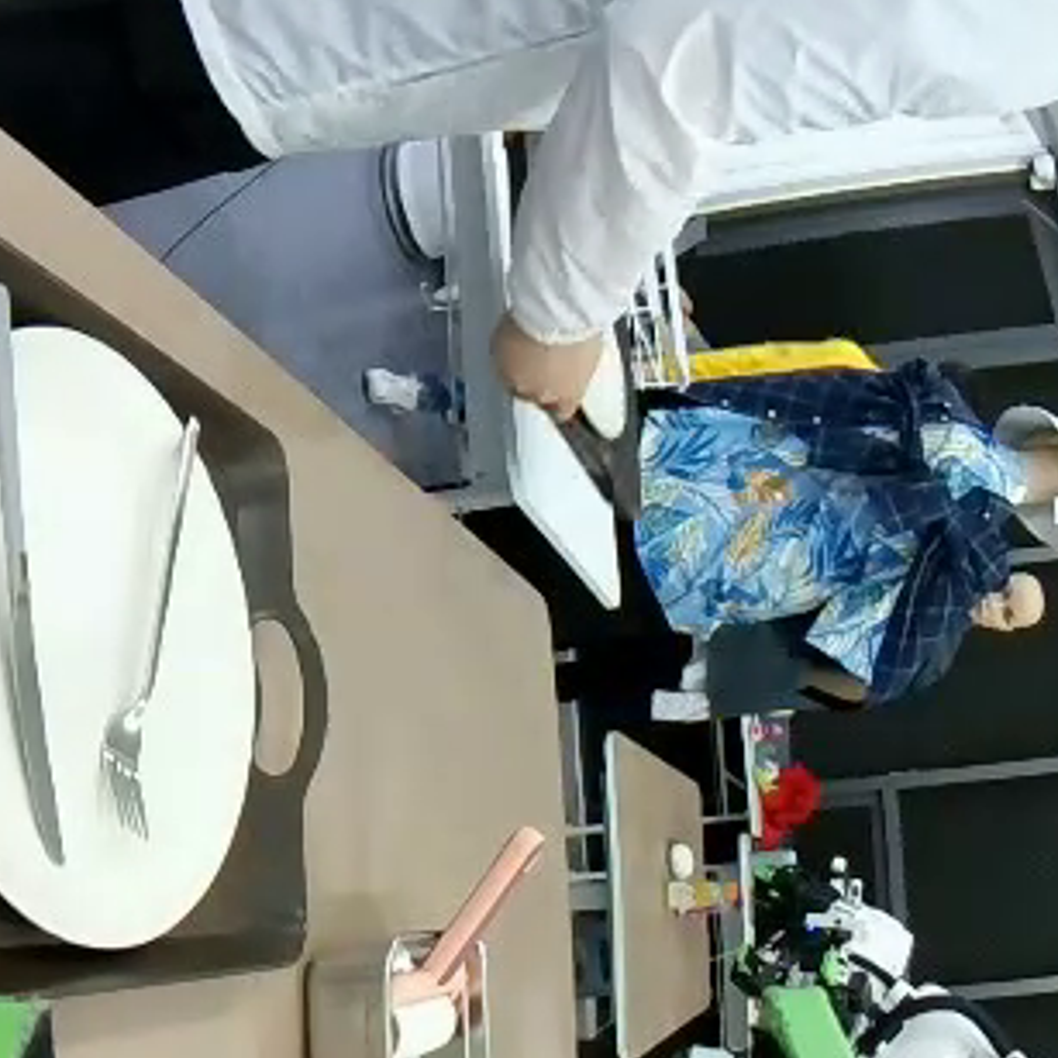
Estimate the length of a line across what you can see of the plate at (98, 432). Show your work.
Real span ≈ 24.9 cm
Opposite edges: (22, 333), (124, 945)
Apparent span = √((124 - 22)² + (945 - 333)²) = 620 px
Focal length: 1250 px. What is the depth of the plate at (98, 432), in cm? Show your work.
Distance from the camera = focal length · real span / apparent span = 1250 · 24.9 / 620 = 50.2 cm
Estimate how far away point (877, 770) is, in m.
4.573
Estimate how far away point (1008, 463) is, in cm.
191.2
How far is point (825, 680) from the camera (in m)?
2.057
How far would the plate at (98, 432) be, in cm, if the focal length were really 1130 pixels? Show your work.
Distance from the camera = focal length · real span / apparent span = 1130 · 24.9 / 620 = 45.4 cm
